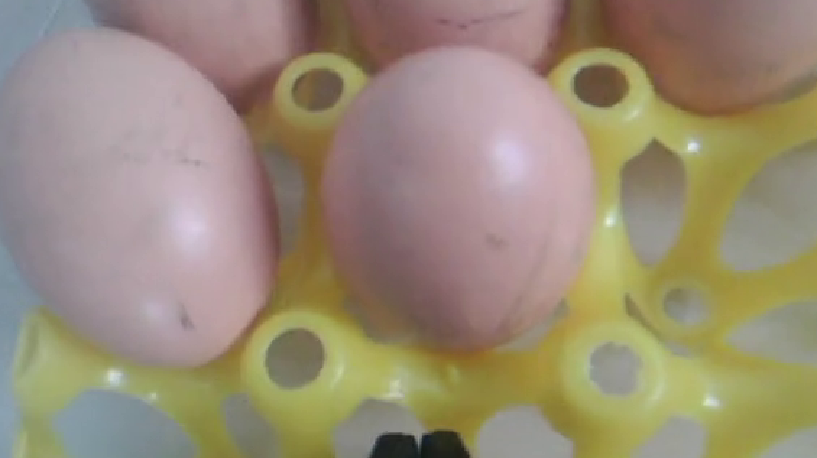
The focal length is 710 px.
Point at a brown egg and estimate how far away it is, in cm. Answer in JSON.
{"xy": [129, 189], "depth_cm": 11.0}
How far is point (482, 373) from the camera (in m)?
0.13
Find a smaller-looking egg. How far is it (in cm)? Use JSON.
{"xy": [437, 124], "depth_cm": 10.6}
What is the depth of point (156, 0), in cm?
12.7
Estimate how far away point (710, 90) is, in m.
0.13
